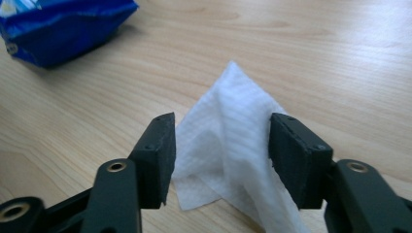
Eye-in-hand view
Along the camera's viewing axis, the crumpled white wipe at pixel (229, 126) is 9.2cm out.
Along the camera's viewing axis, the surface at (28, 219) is 4.8cm out.
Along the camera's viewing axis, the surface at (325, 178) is 6.9cm out.
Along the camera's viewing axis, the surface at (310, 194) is 7.1cm out.
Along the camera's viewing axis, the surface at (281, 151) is 8.6cm out.
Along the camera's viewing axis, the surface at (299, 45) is 17.8cm out.
